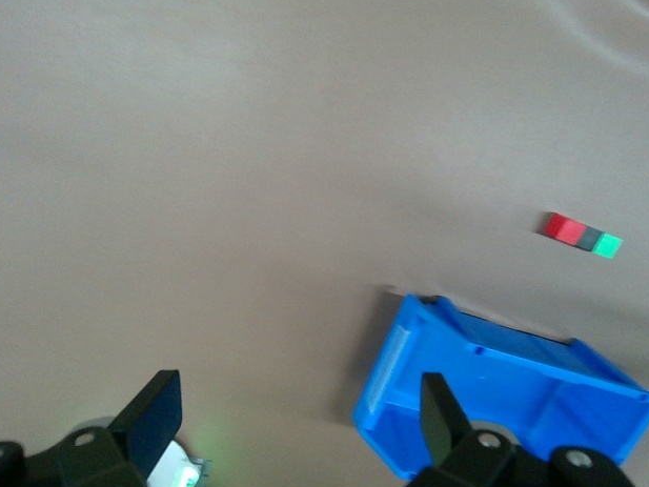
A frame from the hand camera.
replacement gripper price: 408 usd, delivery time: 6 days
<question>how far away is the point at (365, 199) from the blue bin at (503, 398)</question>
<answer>Approximately 0.440 m</answer>
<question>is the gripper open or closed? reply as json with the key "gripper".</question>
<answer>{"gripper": "open"}</answer>
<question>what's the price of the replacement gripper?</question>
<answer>the replacement gripper costs 408 usd.</answer>
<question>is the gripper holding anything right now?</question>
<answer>no, there's nothing held between its fingers.</answer>
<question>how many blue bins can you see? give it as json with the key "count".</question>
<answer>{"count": 1}</answer>
